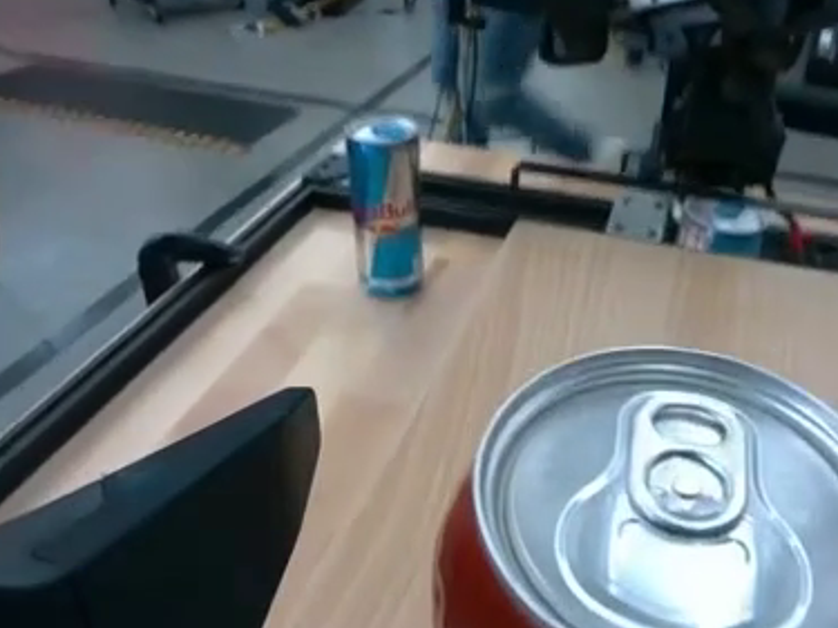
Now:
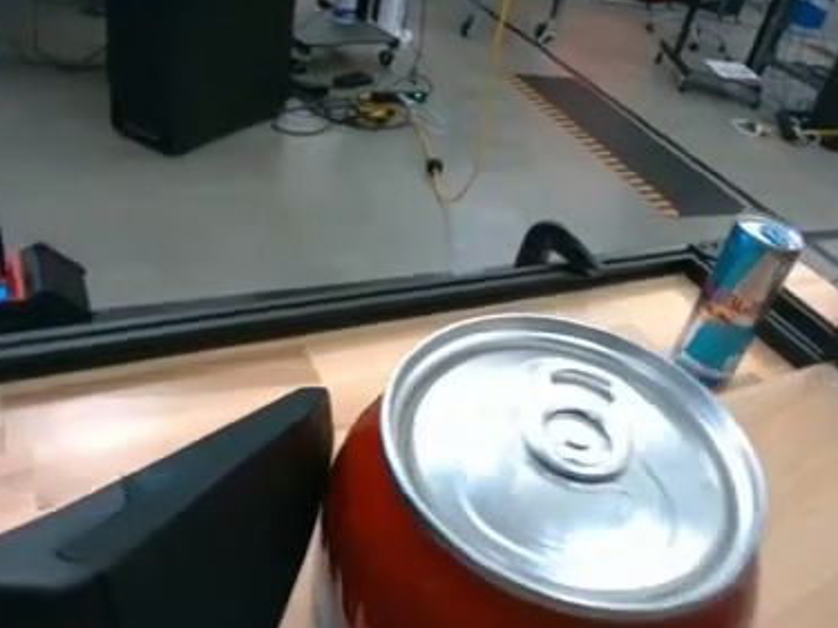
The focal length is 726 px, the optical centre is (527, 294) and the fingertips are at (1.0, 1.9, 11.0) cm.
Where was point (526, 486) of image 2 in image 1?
[643, 556]
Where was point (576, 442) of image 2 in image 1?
[687, 490]
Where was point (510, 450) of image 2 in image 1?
[617, 518]
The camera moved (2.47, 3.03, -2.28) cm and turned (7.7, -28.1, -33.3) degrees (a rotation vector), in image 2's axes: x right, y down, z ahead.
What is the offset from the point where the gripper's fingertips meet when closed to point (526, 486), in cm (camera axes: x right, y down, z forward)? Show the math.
In image 1: (643, 556)
Lens distortion: small
Corrected for the turn = (643, 556) rotated by (-7.7, 28.1, 33.3) degrees = (816, 867)
Shift in y = 867 − 486 = 381 px
Pixels from centre = 867 − 294 = 573 px
Depth = (focal length × move down − pixels from centre × move ahead) ÷ shift = (726 × 3.03 − 573 × (-2.28)) ÷ 381 = (2199.78 − (-1306.44)) ÷ 381 = 3506.22 ÷ 381 = 9.2 cm
Right of the camera = (x − centre x) × depth ÷ focal length = (526 − 527) × 9.2 ÷ 726 = 0.0 cm
Down from the camera = (y − centre y) × depth ÷ focal length = (486 − 294) × 9.2 ÷ 726 = 2.4 cm
From the fingertips = (right, down, depth) − fingertips = (0.0, 2.4, 9.2) − (1.0, 1.9, 11.0) = (-1.0, 0.5, -1.8) cm
Is that point where the fingertips would close? yes
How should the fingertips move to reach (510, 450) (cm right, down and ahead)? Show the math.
In image 1: (617, 518)
Lens distortion: small
Corrected for the turn = (617, 518) rotated by (-7.7, 28.1, 33.3) degrees = (813, 802)
Shift in y = 802 − 450 = 352 px
Pixels from centre = 802 − 294 = 508 px
Depth = (focal length × move down − pixels from centre × move ahead) ÷ shift = (726 × 3.03 − 508 × (-2.28)) ÷ 352 = (2199.78 − (-1158.24)) ÷ 352 = 3358.02 ÷ 352 = 9.5 cm
Right of the camera = (x − centre x) × depth ÷ focal length = (510 − 527) × 9.5 ÷ 726 = -0.2 cm
Down from the camera = (y − centre y) × depth ÷ focal length = (450 − 294) × 9.5 ÷ 726 = 2.0 cm
From the fingertips = (right, down, depth) − fingertips = (-0.2, 2.0, 9.5) − (1.0, 1.9, 11.0) = (-1.2, 0.1, -1.5) cm
Is that point where the fingertips would close? yes
